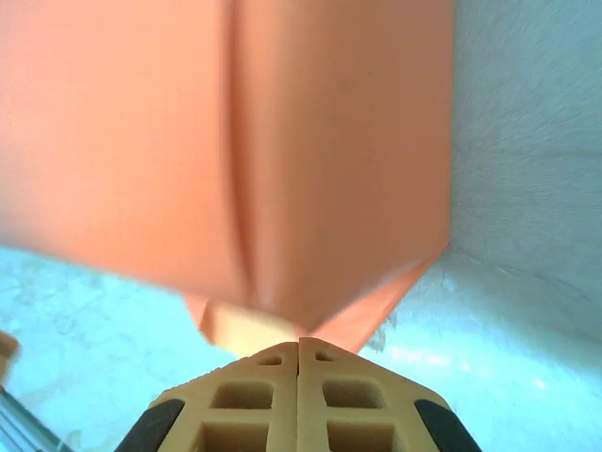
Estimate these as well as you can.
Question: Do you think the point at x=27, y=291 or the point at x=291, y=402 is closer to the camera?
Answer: That's the point at x=291, y=402.

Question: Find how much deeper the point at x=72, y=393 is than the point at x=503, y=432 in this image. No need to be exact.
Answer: About 22 cm.

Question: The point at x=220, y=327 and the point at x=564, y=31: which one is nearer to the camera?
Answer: The point at x=564, y=31 is nearer.

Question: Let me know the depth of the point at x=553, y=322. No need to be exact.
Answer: The point at x=553, y=322 sits about 10 cm away.

